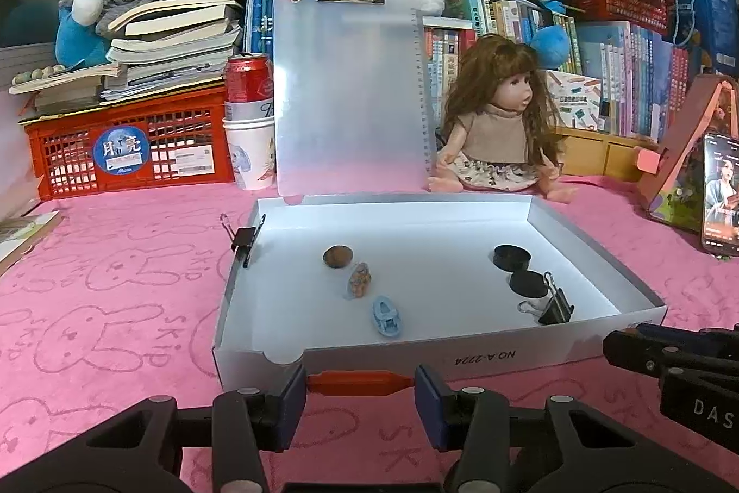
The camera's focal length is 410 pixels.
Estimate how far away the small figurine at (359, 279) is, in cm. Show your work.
Physical size ≈ 2.8 cm
Opposite edges: (359, 262), (359, 298)
Apparent size = 298 - 262 = 36 px
Distance from the camera = focal length * physical size / apparent size = 410 * 2.8 / 36 = 31.9 cm
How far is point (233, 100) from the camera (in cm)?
47.3
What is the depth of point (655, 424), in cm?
18.8
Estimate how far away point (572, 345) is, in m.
0.230
